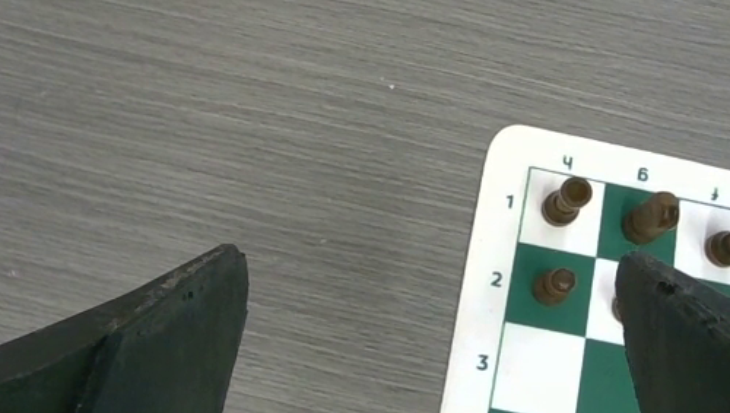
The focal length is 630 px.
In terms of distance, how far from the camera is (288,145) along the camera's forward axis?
30.2 centimetres

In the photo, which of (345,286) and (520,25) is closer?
(345,286)

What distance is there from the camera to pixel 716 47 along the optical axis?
30.8 centimetres

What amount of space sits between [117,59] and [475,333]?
0.21 meters

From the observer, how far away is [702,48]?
1.009 ft

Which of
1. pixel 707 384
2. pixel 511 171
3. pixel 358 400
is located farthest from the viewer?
pixel 511 171

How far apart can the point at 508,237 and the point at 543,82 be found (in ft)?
0.27

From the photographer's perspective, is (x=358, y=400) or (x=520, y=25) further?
(x=520, y=25)

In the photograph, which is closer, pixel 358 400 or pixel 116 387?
pixel 116 387

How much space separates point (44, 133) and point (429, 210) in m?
0.18

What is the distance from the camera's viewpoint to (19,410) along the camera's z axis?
0.07 m

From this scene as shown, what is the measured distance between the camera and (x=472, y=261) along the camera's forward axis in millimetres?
283

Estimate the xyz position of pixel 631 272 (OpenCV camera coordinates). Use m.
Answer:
(0.058, 0.014, 0.131)

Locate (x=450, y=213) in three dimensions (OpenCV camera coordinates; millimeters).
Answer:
(40, 3, 291)

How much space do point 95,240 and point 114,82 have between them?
76 millimetres

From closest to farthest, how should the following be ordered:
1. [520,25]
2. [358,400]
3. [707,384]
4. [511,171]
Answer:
[707,384], [358,400], [511,171], [520,25]

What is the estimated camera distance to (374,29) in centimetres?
31.6

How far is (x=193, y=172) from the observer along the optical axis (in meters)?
0.30

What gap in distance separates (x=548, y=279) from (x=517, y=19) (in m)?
0.14

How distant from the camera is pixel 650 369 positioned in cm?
11.9

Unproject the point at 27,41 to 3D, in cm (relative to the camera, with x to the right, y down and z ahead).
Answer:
(-16.1, -8.0, 32.0)

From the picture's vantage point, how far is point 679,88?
0.30 meters

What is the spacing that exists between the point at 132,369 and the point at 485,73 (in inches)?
9.72
